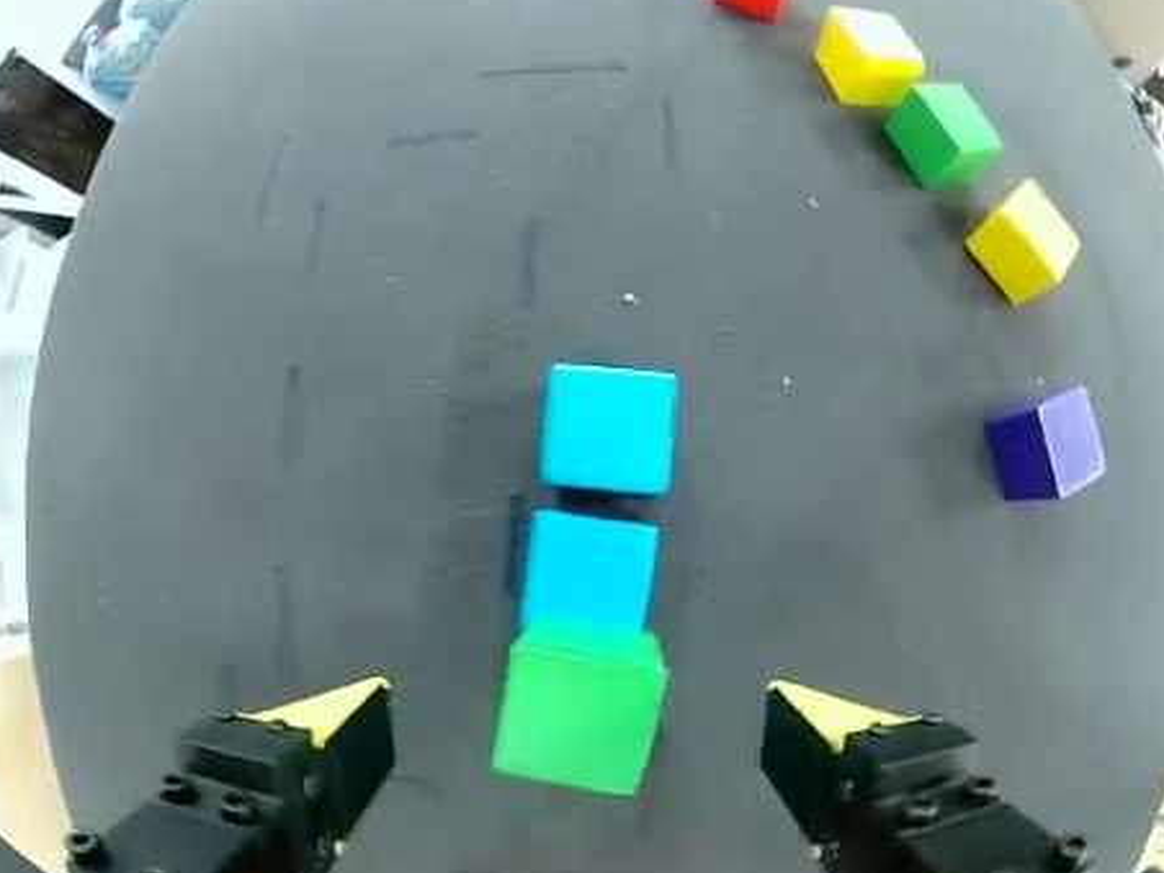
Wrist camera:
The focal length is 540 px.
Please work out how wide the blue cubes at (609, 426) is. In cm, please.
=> 3.1 cm.
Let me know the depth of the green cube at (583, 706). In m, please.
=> 0.101 m.
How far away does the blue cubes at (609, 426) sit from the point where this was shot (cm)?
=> 12.9 cm.
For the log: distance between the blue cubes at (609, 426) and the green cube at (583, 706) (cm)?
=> 6.5 cm.
